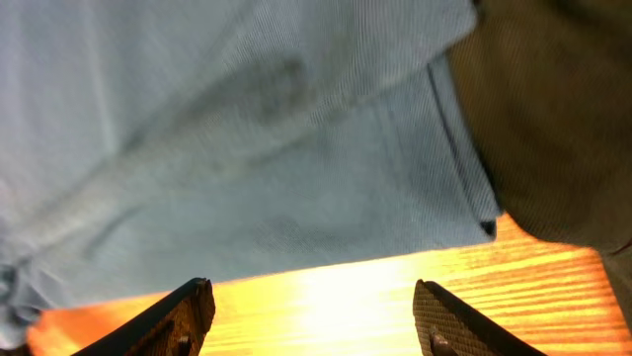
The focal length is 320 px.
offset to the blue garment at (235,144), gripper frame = left: 43 mm, up: 14 mm and forward: 95 mm
